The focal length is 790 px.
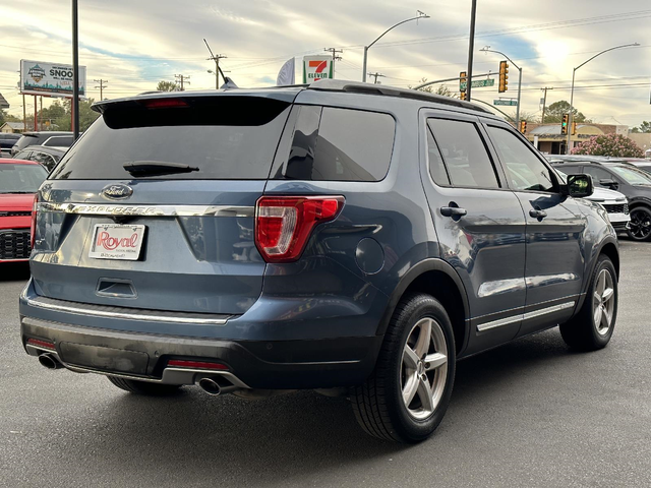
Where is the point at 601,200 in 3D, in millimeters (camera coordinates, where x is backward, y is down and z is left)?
(-15570, -853, -5450)

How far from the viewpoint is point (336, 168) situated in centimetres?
379

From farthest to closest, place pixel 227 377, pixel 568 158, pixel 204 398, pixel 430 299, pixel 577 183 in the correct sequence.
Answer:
pixel 568 158, pixel 577 183, pixel 204 398, pixel 430 299, pixel 227 377

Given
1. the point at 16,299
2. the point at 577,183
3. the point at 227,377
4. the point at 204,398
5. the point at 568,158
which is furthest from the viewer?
the point at 568,158

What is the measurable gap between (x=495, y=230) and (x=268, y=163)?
1.86 m

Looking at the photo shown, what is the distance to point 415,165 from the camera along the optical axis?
4.30 meters

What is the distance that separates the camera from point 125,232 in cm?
377

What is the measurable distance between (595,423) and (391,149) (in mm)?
2035

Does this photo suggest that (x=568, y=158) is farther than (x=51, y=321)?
Yes

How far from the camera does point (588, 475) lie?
3826 millimetres

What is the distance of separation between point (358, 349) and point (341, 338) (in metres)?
0.12

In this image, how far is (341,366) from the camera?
3725 millimetres

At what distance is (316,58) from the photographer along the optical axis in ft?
110

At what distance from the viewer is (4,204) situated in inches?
393

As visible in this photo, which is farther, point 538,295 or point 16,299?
point 16,299

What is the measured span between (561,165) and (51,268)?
16.1 metres

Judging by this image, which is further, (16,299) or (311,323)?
(16,299)

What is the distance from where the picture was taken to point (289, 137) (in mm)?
3668

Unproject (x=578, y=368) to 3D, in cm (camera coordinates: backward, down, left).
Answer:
(-601, 95, -192)

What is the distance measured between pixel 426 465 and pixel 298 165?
5.37 ft

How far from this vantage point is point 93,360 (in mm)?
3730

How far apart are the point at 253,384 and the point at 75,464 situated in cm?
112

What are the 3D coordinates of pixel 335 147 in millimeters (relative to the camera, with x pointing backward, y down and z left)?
(-3832, -467, -47)
